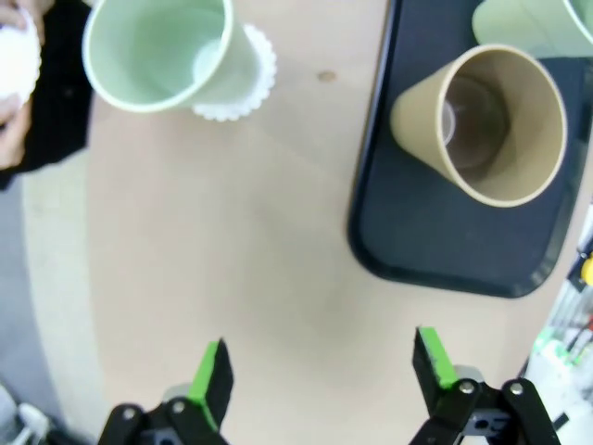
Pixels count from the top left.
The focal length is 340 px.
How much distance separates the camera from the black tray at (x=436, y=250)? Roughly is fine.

33 cm.

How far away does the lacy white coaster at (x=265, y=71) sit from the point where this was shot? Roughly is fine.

29 cm.

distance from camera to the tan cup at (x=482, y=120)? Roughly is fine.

23 cm.

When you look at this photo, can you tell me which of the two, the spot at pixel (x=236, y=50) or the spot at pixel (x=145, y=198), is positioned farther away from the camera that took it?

The spot at pixel (x=145, y=198).

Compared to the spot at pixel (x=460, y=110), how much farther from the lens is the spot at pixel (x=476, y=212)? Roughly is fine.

6 cm.

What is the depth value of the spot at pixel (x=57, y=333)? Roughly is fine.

154 cm.

